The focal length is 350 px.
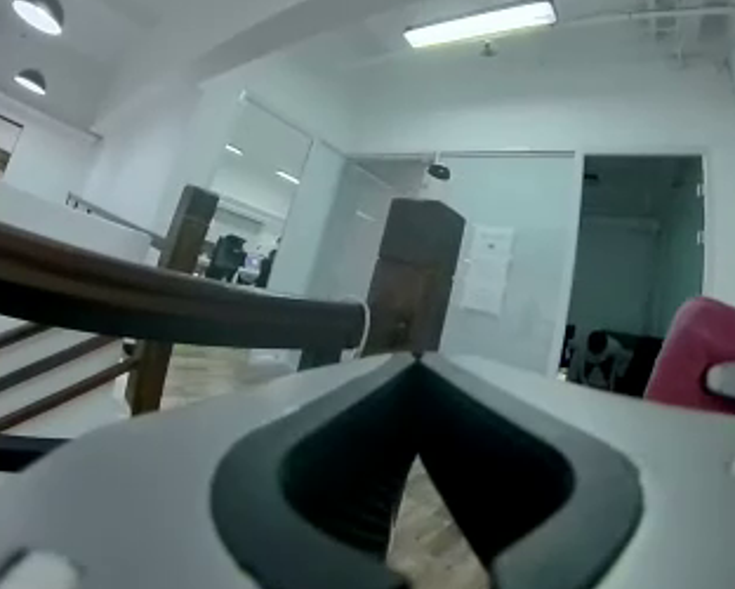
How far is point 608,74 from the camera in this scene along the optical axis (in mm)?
1873

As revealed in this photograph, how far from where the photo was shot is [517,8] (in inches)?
58.48

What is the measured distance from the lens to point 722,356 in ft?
0.591

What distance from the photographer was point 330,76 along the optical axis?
3.079 m

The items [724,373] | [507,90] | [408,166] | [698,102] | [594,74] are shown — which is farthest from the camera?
[408,166]

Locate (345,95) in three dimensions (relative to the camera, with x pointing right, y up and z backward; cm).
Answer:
(-27.7, 201.4, -325.7)

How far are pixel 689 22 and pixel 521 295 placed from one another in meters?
2.257

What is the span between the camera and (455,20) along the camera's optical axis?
175.7 cm

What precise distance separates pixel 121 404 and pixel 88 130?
5211 millimetres

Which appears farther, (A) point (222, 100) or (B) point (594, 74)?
(A) point (222, 100)

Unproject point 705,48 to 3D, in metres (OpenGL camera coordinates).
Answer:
(2.334, 1.528, -1.377)

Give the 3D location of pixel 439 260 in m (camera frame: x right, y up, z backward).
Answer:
(0.149, 0.068, -0.736)

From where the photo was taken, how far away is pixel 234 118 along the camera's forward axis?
251.0cm

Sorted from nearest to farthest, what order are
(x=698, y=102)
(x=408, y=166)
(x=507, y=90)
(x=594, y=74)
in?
(x=698, y=102) < (x=594, y=74) < (x=507, y=90) < (x=408, y=166)

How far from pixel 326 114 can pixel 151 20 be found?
254.2 centimetres

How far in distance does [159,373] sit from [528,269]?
2.197 m

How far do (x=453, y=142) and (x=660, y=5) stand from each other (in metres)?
1.929

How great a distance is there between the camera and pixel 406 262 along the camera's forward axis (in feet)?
2.490

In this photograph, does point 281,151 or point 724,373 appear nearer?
point 724,373

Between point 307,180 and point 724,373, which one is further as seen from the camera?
point 307,180

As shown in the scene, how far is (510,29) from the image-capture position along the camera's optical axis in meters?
1.667

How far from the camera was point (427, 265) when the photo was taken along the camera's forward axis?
2.385ft

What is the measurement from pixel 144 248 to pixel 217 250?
2347mm
